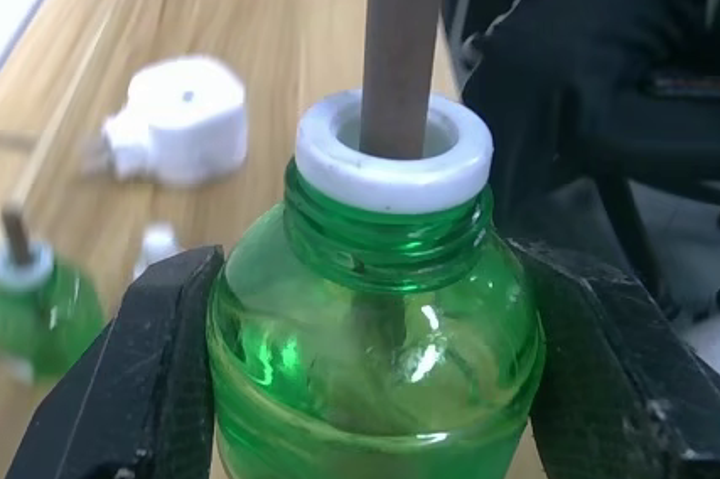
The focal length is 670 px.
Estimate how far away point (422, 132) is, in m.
0.074
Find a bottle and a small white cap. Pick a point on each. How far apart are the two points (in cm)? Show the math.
Bottle: pixel (375, 329), depth ≈ 7.3 cm
Small white cap: pixel (432, 184), depth ≈ 6.6 cm
Gap in the image plane ≈ 1.6 cm
Depth gap = 7.3 − 6.6 = 0.7 cm
Distance = √(gap in the image plane² + depth gap²) = √(1.6² + 0.7²) = 1.7 cm
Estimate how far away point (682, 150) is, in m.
0.831
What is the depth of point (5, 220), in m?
0.227
